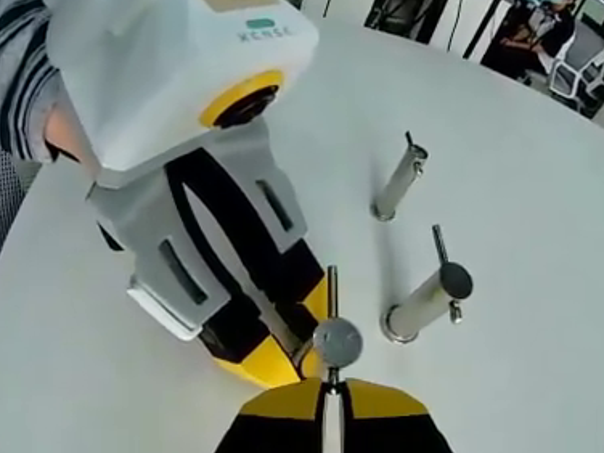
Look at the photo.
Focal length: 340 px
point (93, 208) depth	100 mm
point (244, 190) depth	142 mm
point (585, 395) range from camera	180 mm
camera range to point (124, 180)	99 mm
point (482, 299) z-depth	217 mm
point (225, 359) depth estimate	129 mm
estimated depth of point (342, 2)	1674 mm
